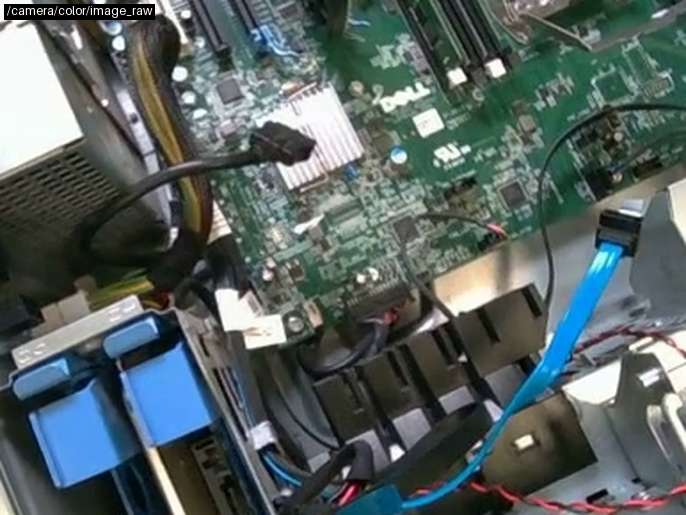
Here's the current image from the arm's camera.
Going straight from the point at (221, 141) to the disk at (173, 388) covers 18.6 cm.
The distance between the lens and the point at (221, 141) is 37.0 cm.
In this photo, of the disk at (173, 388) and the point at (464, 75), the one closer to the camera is the disk at (173, 388).
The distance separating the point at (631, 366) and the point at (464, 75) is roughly 18.1 cm.
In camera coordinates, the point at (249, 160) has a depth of 28.4 cm.
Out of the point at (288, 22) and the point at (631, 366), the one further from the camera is the point at (288, 22).
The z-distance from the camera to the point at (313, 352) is 36.2 cm.
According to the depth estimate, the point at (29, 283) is 26.4 cm from the camera.
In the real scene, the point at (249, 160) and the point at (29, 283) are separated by 10.0 cm, point to point.
